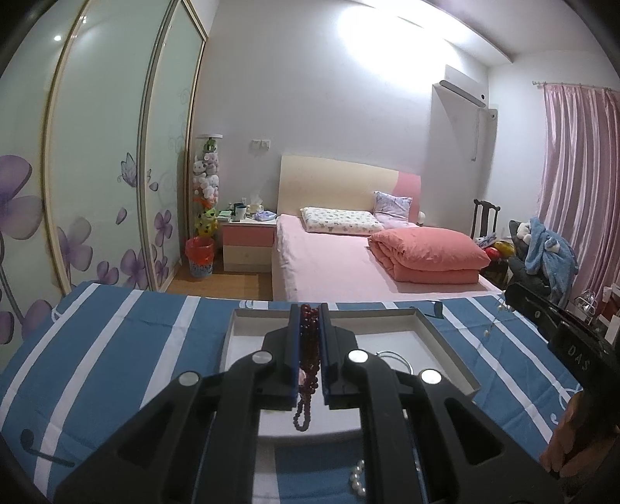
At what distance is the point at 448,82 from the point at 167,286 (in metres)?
3.45

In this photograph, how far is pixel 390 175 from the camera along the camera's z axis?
2203mm

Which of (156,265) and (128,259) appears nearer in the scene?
(128,259)

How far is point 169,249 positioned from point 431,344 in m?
1.91

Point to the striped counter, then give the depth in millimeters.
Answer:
[116,349], 245 millimeters

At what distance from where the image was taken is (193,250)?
5.789 ft

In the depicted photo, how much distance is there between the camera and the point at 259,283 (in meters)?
1.91

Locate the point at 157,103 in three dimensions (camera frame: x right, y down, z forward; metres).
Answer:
(-0.987, -0.968, 1.076)

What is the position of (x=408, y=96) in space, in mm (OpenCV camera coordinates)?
(1050, -1660, 1976)

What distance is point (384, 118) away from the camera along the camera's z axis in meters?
2.04

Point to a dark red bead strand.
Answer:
(306,372)

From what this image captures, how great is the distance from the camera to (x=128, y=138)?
91.0cm

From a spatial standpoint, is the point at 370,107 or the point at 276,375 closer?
the point at 276,375

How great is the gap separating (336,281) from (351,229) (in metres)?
0.78

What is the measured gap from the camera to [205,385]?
0.07m

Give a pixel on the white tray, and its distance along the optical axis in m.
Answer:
[394, 336], 0.371 m

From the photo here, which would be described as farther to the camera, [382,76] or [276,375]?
[382,76]

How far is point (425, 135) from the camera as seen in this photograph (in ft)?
7.08

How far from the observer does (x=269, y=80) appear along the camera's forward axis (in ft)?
5.75

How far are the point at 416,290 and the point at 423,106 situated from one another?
2107mm
